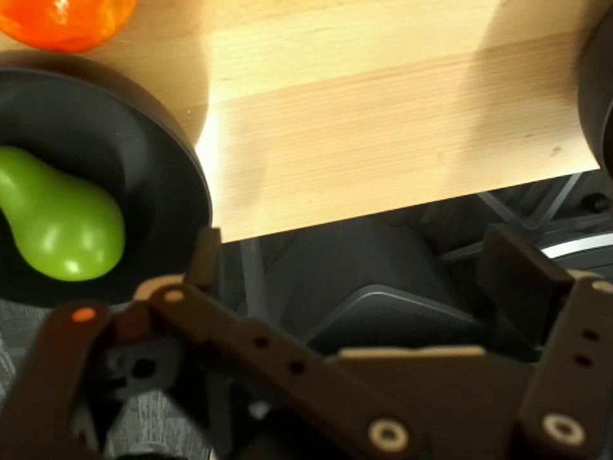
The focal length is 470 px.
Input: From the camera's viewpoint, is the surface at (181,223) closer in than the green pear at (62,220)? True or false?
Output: False
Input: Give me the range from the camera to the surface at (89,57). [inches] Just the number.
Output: 10.0
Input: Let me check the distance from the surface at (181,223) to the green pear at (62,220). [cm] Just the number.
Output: 6.9
